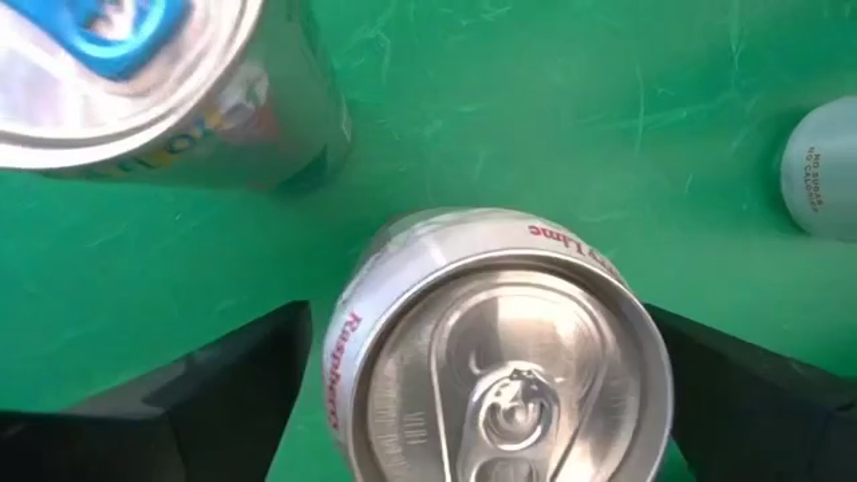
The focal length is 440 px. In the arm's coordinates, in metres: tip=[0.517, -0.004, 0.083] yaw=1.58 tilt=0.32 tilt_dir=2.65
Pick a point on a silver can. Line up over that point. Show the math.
Silver can: pixel (496, 362)
Spot straight below the gripper: (472, 320)
Error right in the picture ≈ -0.003 m
Error up in the picture ≈ 0.000 m
Picture right, in the arm's axes = (cos(yaw), sin(yaw)) = (cos(1.58), sin(1.58)) = (-0.009, 1.000)
Picture up, in the arm's axes = (-sin(yaw), cos(yaw)) = (-1.000, -0.009)
Move = error right · picture right + error up · picture up = -0.003 · (-0.009, 1.000) + 0.000 · (-1.000, -0.009) = (0.000, -0.003) m
New position = tip + move = (0.517, -0.004) + (0.000, -0.003) = (0.517, -0.007) m
Distance to move = √(0.000² + (-0.003)²) = 0.003 m
Already lined up (within 0.02 m)? 0.003 < 0.02, so yes
